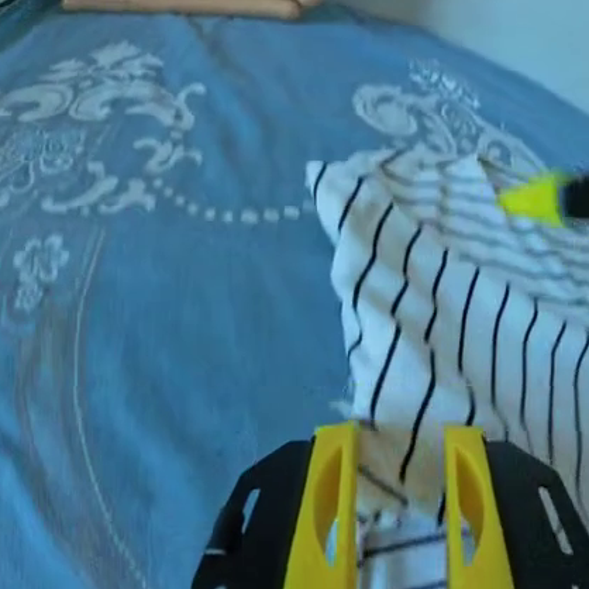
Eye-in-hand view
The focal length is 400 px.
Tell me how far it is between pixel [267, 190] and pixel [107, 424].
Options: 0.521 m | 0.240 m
0.240 m
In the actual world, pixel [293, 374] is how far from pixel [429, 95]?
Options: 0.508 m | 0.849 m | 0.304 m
0.508 m
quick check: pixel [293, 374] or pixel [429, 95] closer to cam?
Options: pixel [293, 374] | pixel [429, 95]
pixel [293, 374]
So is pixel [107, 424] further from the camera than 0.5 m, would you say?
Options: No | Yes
No
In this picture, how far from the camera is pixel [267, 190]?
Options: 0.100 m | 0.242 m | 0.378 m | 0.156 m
0.378 m
